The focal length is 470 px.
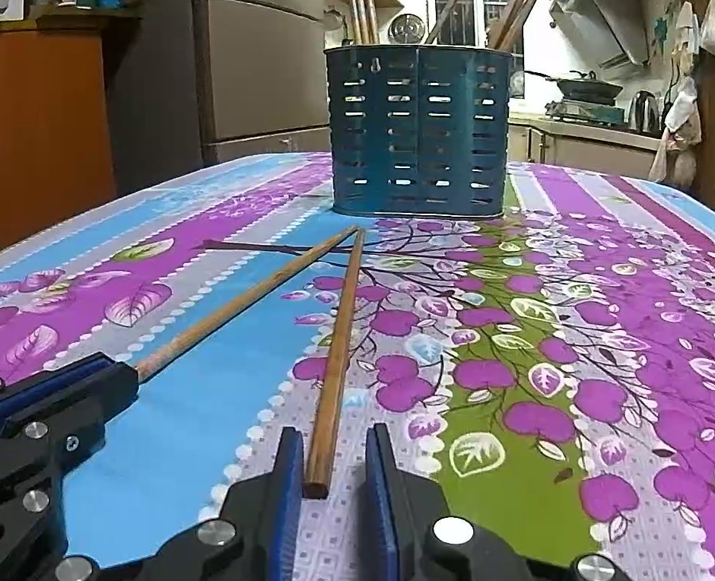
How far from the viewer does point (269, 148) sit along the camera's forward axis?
1.153 meters

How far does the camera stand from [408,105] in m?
0.343

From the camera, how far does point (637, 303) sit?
228 mm

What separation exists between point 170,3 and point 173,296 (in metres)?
0.991

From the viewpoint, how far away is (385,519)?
0.270ft

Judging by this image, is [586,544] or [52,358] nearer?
[586,544]

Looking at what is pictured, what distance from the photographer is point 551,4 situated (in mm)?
2633

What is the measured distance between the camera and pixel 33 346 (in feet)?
0.638

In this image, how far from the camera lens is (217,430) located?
0.142 meters

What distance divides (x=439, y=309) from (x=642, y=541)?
144 millimetres

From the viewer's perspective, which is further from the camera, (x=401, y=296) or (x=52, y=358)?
(x=401, y=296)

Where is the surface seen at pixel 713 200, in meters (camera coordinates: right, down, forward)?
(1.187, -0.331, 1.203)

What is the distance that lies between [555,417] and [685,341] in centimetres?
10.7

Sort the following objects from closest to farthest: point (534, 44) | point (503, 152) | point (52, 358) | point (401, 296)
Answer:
point (52, 358) → point (401, 296) → point (503, 152) → point (534, 44)

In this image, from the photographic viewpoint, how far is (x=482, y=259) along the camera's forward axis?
0.936 feet

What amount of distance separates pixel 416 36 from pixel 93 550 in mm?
3829

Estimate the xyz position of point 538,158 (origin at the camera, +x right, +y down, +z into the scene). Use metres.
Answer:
(0.901, -0.671, 2.152)

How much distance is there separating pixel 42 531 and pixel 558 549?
0.124m

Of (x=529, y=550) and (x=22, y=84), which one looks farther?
(x=22, y=84)

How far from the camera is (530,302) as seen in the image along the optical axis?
0.226m

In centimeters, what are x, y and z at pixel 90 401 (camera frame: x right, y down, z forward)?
(-8.6, 3.4, 13.0)

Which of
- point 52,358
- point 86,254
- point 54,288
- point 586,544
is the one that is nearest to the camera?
point 586,544

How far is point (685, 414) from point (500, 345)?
83 millimetres
